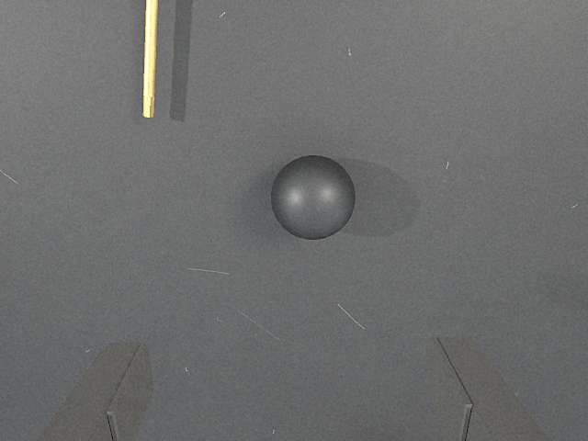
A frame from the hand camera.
Q1. Give the two-axis move, ignoring depth, that centers the gripper on the point at [478, 156]. Reply in plain English.
A1. Move 10.4 centimeters right and 1.7 centimeters up to align with the point at [478, 156].

Q2. Give the two-axis move, ignoring depth, that centers the gripper on the ball. Reply in plain English.
A2. Move 1.1 centimeters right and 0.8 centimeters up to align with the ball.

Q3. Give the two-axis move, ignoring depth, that centers the gripper on the point at [43, 31]. Reply in plain English.
A3. Move 11.6 centimeters left and 7.9 centimeters up to align with the point at [43, 31].

